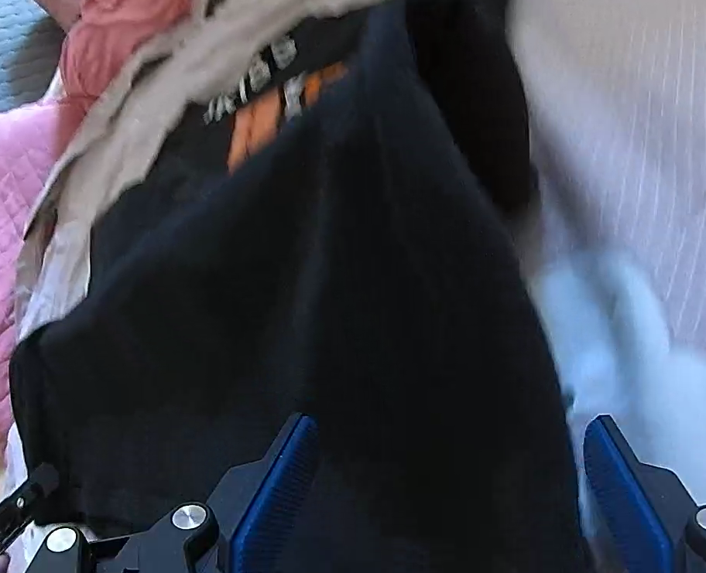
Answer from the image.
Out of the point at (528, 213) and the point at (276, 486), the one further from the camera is the point at (528, 213).
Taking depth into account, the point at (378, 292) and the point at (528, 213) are 57 millimetres apart.
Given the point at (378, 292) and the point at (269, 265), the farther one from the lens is the point at (269, 265).
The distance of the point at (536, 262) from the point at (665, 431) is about 65 millimetres.
